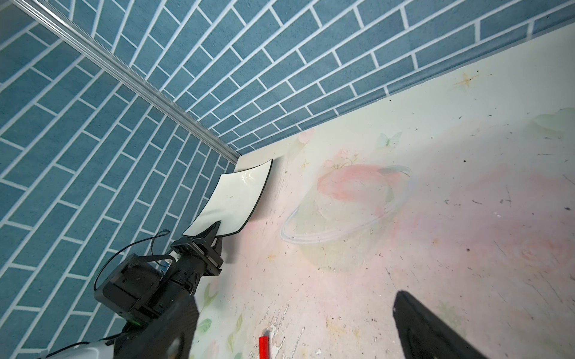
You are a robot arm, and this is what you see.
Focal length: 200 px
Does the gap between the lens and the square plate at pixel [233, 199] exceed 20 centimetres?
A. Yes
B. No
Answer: A. Yes
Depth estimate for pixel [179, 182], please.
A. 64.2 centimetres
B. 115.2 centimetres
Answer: A. 64.2 centimetres
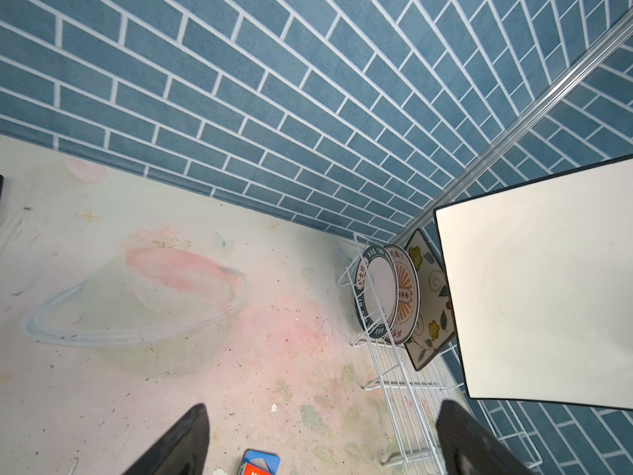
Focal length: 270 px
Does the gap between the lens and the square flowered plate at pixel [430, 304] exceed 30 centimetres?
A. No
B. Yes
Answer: B. Yes
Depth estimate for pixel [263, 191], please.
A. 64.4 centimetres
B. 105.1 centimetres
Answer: A. 64.4 centimetres
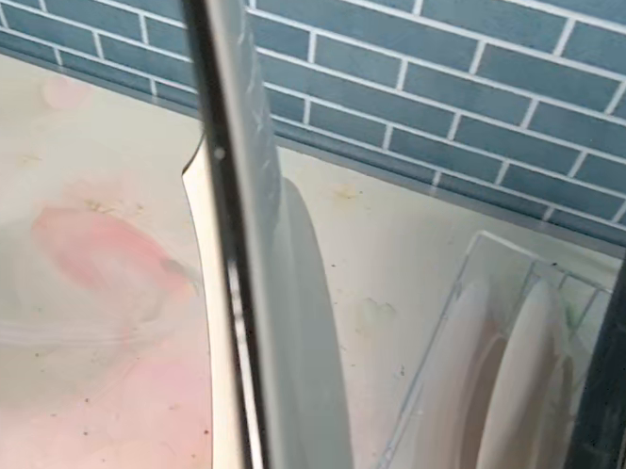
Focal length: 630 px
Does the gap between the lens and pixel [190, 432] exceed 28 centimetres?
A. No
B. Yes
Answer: B. Yes
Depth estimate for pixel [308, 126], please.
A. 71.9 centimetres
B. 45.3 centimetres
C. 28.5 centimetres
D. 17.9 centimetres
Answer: A. 71.9 centimetres
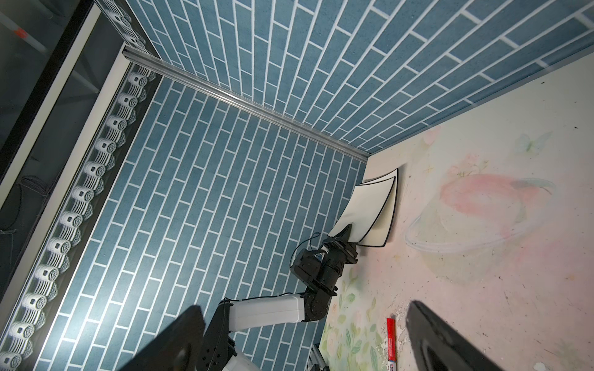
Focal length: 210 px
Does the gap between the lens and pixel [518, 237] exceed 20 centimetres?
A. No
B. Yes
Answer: B. Yes
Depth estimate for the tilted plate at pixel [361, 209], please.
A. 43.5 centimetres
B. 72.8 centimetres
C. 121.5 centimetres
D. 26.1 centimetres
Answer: B. 72.8 centimetres
